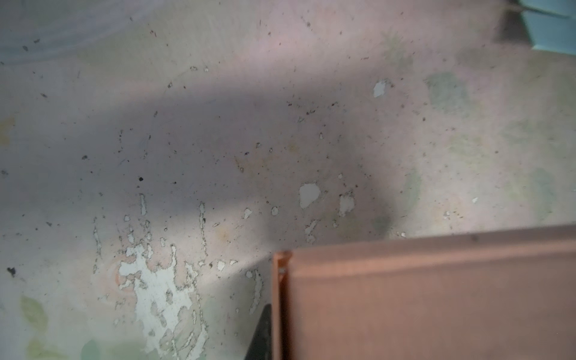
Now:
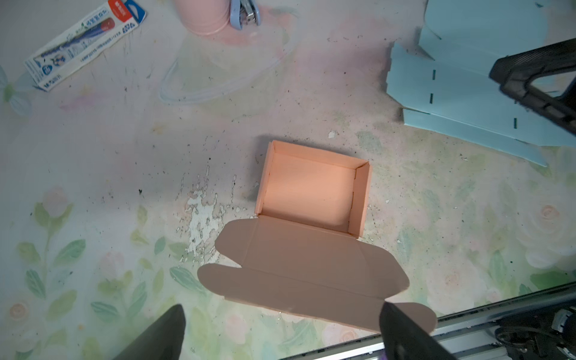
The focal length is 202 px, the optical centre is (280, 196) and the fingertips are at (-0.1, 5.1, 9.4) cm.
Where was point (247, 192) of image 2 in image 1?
[231, 230]
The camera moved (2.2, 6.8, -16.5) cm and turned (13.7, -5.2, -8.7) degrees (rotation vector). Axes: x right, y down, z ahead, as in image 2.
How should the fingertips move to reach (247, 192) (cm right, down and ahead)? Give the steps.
Match in image 1: (231, 230)
Lens distortion: small
Corrected for the turn = (231, 230) rotated by (-13.7, 5.2, 8.7) degrees = (239, 274)
Disparity in y = 274 - 192 = 82 px
Pixels from centre = 274 - 196 = 78 px
Depth = (focal length * move down - pixels from centre * move ahead) / disparity = (202 * 6.8 - 78 * (-16.5)) / 82 = (1373.6 - (-1287)) / 82 = 2660.6 / 82 = 32.4 cm
Right of the camera = (x - centre x) * depth / focal length = (247 - 280) * 32.4 / 202 = -5.3 cm
Down from the camera = (y - centre y) * depth / focal length = (192 - 196) * 32.4 / 202 = -0.6 cm
Offset = (right, down, depth) - fingertips = (-5.3, -0.6, 32.4) - (-0.1, 5.1, 9.4) = (-5.2, -5.7, 23.0) cm
Between the fingers? no
